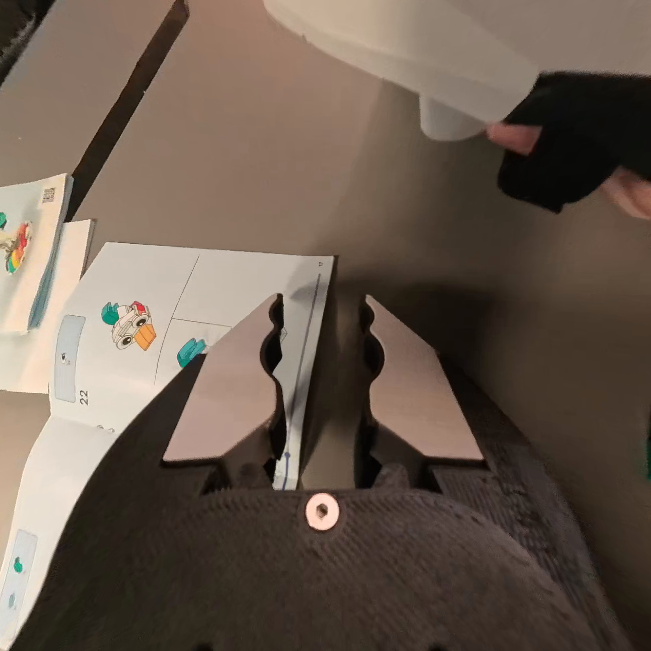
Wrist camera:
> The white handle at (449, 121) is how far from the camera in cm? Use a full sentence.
The white handle at (449, 121) appears at a camera distance of 9.2 cm.
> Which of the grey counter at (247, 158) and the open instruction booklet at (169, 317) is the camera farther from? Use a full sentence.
Between the grey counter at (247, 158) and the open instruction booklet at (169, 317), the one lying at greater depth is the grey counter.
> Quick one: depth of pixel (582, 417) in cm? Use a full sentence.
The distance from the camera to pixel (582, 417) is 12.4 cm.
